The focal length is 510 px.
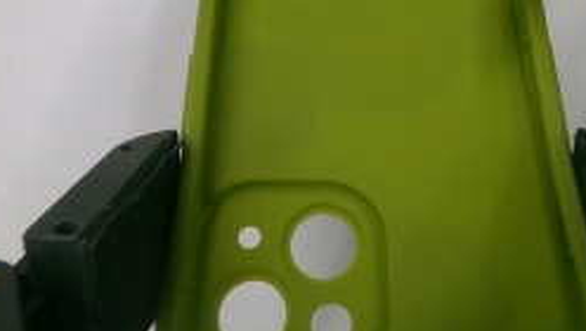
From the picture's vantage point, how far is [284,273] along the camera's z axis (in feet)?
0.289

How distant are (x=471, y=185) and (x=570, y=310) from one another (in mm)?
25

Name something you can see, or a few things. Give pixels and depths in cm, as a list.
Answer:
- case (374, 46): 10.1 cm

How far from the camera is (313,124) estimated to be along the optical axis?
9.6 cm

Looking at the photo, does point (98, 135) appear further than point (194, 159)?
Yes

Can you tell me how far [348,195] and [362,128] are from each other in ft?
0.042

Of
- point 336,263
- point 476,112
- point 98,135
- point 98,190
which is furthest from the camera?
point 98,135

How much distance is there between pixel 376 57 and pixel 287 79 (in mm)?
18

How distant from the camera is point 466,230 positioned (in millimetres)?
88

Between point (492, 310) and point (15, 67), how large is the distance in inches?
9.34

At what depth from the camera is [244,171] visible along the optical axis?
9.4cm

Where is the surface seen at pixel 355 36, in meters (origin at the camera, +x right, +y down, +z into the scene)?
(0.013, -0.026, 0.102)

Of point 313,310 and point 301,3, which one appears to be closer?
point 313,310

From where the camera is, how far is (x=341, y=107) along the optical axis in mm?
97

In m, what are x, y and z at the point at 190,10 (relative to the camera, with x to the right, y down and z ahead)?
(-0.045, -0.068, 0.222)

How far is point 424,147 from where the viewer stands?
0.093 m

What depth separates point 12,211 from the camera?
0.230 m

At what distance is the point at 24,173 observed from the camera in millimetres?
232
